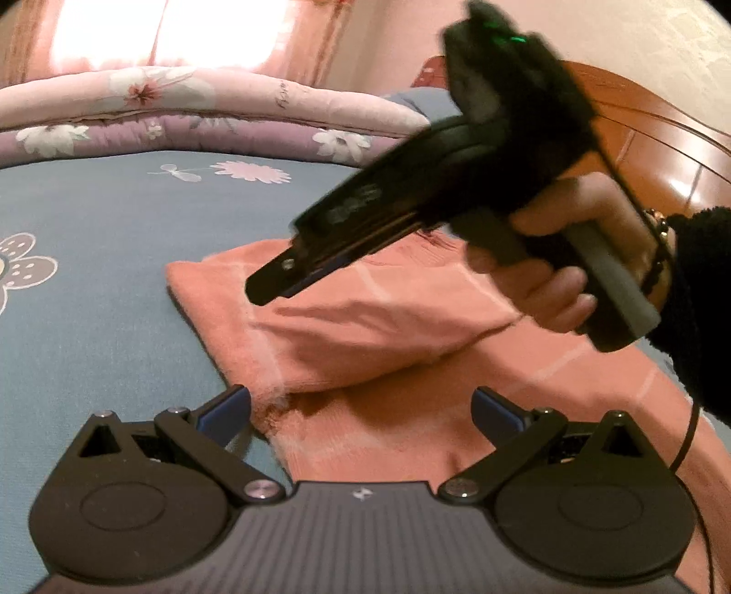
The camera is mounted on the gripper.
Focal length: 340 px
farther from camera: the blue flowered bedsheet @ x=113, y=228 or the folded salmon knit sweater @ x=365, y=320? The blue flowered bedsheet
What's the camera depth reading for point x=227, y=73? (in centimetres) 59.3 cm
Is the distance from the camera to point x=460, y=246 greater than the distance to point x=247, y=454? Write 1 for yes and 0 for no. 1
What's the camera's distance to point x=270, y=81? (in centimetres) 65.2 cm
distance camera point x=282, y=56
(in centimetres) 173.0 cm
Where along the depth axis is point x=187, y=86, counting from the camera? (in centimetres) 54.1 cm
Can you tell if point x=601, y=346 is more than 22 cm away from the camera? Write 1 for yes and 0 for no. 0
